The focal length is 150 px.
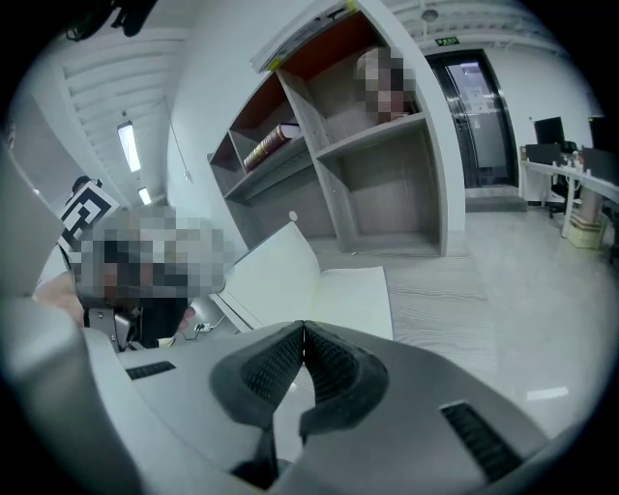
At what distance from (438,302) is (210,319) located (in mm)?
1413

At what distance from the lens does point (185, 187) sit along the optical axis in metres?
1.471

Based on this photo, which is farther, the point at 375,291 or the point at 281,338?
the point at 375,291

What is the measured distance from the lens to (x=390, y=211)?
1.290 ft

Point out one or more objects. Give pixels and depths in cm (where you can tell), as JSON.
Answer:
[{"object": "raised cover", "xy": [271, 275]}, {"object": "flat page", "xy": [347, 296], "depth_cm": 25.9}]

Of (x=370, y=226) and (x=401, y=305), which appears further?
(x=370, y=226)

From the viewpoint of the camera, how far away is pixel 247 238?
0.810 m

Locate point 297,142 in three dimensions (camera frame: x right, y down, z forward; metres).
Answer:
(-0.026, -0.281, 0.331)

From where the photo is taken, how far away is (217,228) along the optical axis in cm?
134.7

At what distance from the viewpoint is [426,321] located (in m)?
0.155

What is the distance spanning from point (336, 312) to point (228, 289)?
0.172 metres

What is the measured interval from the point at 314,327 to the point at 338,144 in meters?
0.332

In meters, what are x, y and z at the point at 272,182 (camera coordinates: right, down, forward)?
(-0.154, -0.297, 0.596)

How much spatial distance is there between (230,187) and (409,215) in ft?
2.761

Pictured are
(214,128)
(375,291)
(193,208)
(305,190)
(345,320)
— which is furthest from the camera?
(193,208)

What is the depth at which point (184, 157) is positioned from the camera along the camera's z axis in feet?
3.659

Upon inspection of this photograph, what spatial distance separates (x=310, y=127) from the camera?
0.986 feet

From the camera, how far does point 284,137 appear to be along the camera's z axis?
1.009 ft
